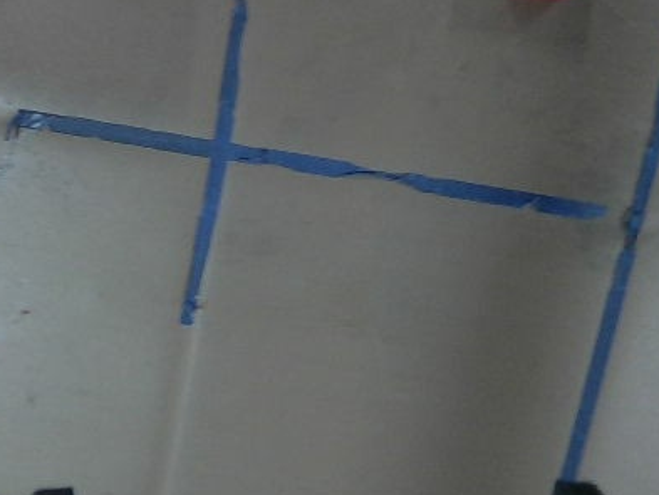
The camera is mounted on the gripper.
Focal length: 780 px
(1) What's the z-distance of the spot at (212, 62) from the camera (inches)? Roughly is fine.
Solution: approximately 17 inches
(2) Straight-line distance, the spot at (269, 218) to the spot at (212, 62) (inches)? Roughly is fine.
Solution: approximately 4 inches
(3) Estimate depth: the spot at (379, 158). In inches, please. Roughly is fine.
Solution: approximately 17 inches
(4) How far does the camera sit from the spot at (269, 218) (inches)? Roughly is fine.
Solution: approximately 17 inches
